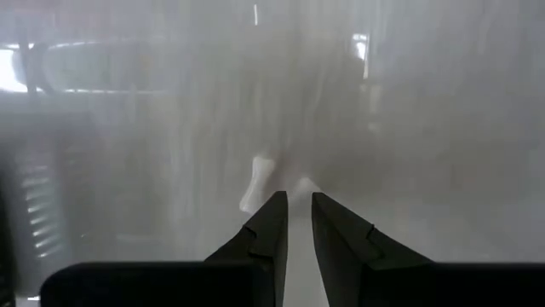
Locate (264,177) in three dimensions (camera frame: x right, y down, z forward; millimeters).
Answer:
(-4, 9, 116)

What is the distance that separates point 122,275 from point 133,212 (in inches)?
4.07

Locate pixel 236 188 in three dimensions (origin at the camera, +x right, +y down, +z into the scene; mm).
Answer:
(-17, 14, 119)

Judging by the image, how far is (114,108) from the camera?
0.383ft

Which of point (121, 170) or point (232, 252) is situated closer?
point (232, 252)

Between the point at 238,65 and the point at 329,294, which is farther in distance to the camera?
the point at 238,65

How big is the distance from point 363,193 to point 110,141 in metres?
0.111

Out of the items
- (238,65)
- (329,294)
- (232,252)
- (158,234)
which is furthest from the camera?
(158,234)

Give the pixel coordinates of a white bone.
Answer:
[255,184]

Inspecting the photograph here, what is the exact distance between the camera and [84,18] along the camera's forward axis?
4.32 inches

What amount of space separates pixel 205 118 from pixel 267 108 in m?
0.026

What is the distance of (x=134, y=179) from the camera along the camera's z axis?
0.123 metres

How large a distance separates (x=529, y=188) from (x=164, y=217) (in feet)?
0.493

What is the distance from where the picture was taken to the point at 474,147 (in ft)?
0.341

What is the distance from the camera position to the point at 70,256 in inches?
5.38

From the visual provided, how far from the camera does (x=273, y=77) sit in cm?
10.7

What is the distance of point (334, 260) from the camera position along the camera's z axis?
7.7cm

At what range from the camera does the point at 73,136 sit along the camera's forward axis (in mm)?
122
